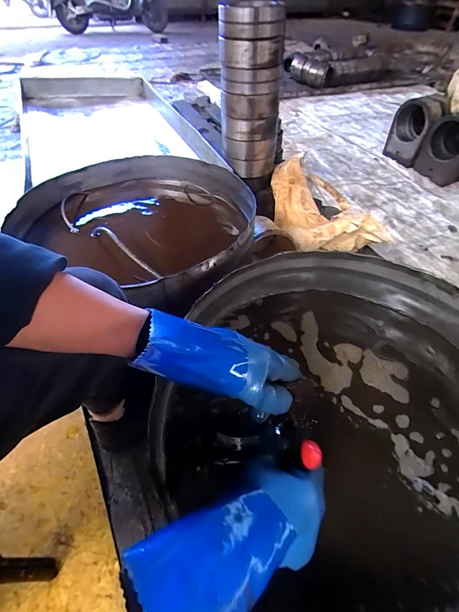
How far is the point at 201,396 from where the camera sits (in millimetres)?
492

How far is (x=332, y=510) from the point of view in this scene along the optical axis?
387 mm

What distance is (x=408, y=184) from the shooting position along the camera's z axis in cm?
127.0

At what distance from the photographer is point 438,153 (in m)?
1.191

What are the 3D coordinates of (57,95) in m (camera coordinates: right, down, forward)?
(-0.909, -1.108, 1.630)

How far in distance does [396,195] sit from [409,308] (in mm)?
900

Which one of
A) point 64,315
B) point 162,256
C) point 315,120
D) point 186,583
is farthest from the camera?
point 315,120

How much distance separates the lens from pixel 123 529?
59.3 centimetres

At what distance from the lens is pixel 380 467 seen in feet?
1.399

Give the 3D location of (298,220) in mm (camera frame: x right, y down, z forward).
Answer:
(223, -275, 997)

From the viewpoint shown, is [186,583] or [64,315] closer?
[186,583]

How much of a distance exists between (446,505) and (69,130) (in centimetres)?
203.0

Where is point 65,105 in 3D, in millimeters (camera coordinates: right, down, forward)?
(-845, -1031, 1591)

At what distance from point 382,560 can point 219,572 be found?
0.877ft

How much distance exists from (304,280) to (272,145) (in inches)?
22.90

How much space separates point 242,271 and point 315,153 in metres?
1.150

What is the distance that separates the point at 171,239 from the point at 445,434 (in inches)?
33.11

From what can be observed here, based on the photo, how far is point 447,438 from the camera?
17.75 inches

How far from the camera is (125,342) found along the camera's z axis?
30.8cm

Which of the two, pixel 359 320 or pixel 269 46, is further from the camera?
pixel 269 46

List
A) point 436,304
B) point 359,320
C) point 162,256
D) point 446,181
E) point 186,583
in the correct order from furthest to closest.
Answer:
point 446,181 → point 162,256 → point 359,320 → point 436,304 → point 186,583

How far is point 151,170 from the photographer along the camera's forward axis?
0.853 m
